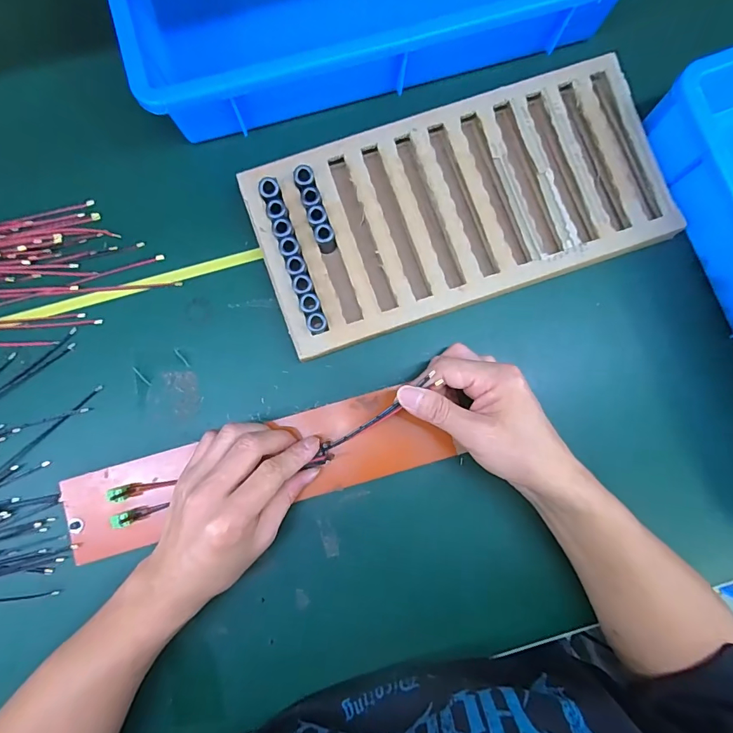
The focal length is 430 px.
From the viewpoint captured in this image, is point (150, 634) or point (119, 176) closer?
point (150, 634)

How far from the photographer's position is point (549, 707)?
0.280 metres

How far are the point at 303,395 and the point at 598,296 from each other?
0.284 metres

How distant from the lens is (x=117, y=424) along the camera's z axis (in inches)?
15.01

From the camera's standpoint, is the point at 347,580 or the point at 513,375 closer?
the point at 513,375

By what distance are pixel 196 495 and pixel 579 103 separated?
1.504ft

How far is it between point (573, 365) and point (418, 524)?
0.202 metres

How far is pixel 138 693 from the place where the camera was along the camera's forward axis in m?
0.340

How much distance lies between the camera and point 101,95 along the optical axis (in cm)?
40.2

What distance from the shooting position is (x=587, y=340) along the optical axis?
396 millimetres

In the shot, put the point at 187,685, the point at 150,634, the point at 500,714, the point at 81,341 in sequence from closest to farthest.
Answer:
the point at 500,714 → the point at 150,634 → the point at 187,685 → the point at 81,341

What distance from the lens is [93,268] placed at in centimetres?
39.2

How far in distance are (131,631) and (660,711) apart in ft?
1.236

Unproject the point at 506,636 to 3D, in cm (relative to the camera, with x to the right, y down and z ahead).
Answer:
(12.0, 23.2, 36.9)

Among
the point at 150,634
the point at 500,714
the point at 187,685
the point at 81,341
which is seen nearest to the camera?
the point at 500,714

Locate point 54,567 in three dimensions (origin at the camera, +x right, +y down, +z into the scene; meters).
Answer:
(-0.264, 0.170, 0.363)

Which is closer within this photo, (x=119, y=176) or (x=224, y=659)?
(x=224, y=659)

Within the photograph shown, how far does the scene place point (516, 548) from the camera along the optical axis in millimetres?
365

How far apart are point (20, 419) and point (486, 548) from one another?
0.421 metres

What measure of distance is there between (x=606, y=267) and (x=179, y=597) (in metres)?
0.444

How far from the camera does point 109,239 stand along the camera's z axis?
1.292 ft

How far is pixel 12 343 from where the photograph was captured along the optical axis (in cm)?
38.5

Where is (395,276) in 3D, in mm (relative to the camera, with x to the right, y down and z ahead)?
(25, -78, 373)
